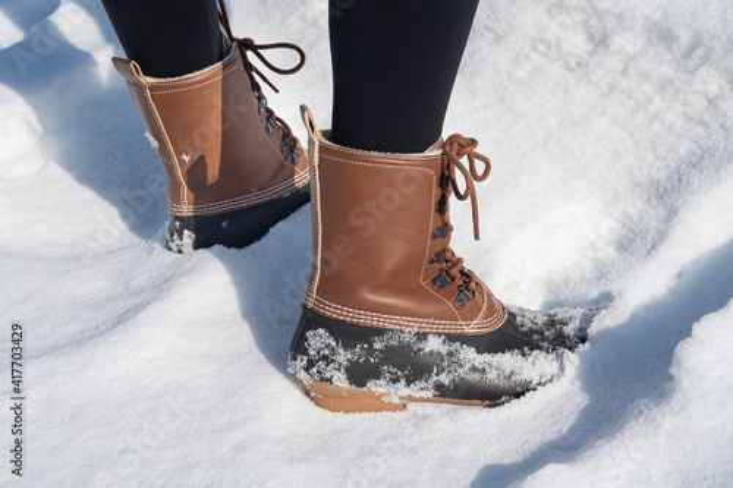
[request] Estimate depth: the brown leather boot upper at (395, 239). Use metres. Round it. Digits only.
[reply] 0.88
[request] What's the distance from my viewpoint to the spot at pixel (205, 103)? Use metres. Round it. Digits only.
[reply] 1.09
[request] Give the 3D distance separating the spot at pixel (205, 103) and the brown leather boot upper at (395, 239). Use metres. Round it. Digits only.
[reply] 0.32
